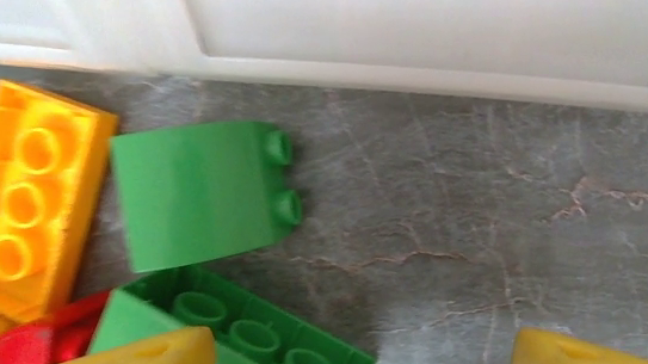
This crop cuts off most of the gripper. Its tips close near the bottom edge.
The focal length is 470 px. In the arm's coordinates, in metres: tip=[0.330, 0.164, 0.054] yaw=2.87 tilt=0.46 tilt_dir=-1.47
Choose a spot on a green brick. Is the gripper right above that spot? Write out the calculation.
Green brick: pixel (252, 363)
Spot straight below the gripper: (387, 299)
Error right in the picture ~ -0.026 m
Error up in the picture ~ -0.006 m
Picture right, in the arm's axes = (cos(yaw), sin(yaw)) = (cos(2.87), sin(2.87)) = (-0.963, 0.268)
Picture up, in the arm's axes = (-sin(yaw), cos(yaw)) = (-0.268, -0.963)
Move = error right * picture right + error up * picture up = -0.026 * (-0.963, 0.268) + (-0.006) * (-0.268, -0.963) = (0.027, -0.001) m
Goal = tip + move = (0.330, 0.164) + (0.027, -0.001) = (0.357, 0.163) m
Length of the move = sqrt(0.027**2 + (-0.001)**2) = 0.027 m
Lined up (within 0.02 m)? 0.027 >= 0.02, so no
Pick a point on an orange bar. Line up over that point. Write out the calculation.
Orange bar: pixel (30, 203)
Spot straight below the gripper: (387, 299)
Error right in the picture ~ -0.100 m
Error up in the picture ~ 0.026 m
Picture right, in the arm's axes = (cos(yaw), sin(yaw)) = (cos(2.87), sin(2.87)) = (-0.963, 0.268)
Picture up, in the arm's axes = (-sin(yaw), cos(yaw)) = (-0.268, -0.963)
Move = error right * picture right + error up * picture up = -0.100 * (-0.963, 0.268) + 0.026 * (-0.268, -0.963) = (0.089, -0.052) m
Goal = tip + move = (0.330, 0.164) + (0.089, -0.052) = (0.419, 0.112) m
Length of the move = sqrt(0.089**2 + (-0.052)**2) = 0.103 m
Lined up before moving (within 0.02 m)? 0.103 >= 0.02, so no
